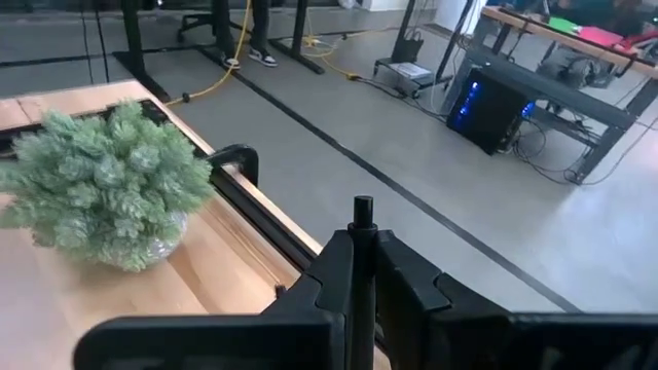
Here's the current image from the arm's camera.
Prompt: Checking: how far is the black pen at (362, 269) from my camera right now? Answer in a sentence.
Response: The camera is separated from the black pen at (362, 269) by 0.10 m.

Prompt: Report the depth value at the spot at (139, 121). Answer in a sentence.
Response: The range from the camera to the spot at (139, 121) is 0.27 m.

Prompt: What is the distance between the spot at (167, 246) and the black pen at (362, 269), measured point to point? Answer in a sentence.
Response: The straight-line distance between the spot at (167, 246) and the black pen at (362, 269) is 0.27 m.

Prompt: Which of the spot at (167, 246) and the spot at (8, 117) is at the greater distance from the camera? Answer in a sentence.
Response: Ranking the spot at (167, 246) and the spot at (8, 117) by depth, the farther comes out as the spot at (8, 117).

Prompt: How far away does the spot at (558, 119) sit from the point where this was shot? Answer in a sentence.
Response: The spot at (558, 119) sits 2.54 m from the camera.

